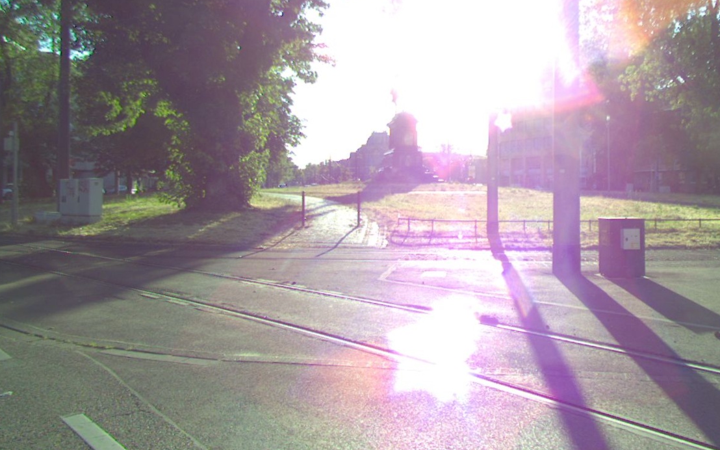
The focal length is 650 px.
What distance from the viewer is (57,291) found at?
9838 mm

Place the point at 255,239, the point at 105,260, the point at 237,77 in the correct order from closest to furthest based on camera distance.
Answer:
the point at 105,260 < the point at 255,239 < the point at 237,77

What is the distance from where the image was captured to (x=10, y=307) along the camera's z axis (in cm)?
858

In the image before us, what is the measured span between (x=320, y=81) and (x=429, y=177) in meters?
34.0

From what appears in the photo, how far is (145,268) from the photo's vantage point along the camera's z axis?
12.4 meters

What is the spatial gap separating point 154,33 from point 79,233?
587 cm

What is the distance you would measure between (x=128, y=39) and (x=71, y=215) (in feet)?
18.1

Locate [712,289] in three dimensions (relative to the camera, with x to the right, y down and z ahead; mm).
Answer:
(4656, 855, 8108)

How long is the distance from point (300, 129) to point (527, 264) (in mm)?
60451

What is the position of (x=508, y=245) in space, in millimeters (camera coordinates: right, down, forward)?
(3498, 484, 14972)

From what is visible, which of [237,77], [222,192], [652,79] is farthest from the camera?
[652,79]

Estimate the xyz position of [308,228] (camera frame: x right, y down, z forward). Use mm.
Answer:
(-1367, 74, 18502)

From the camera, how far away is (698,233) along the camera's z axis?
16.5 meters

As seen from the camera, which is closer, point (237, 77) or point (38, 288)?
point (38, 288)

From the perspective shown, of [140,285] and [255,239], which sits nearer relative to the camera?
[140,285]

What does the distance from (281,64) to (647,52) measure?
2075cm

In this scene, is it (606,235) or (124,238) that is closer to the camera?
(606,235)

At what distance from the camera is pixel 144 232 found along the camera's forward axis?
18.2m

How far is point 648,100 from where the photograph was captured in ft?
110

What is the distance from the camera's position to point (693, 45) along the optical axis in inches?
1332

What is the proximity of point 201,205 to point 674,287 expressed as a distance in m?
15.6

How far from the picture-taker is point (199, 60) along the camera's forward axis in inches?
765

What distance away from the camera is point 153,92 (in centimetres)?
2115
